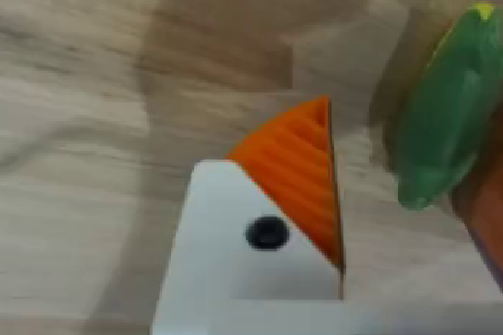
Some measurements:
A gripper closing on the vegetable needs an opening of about 3.7 centimetres.
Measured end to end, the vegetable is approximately 9.3 centimetres.
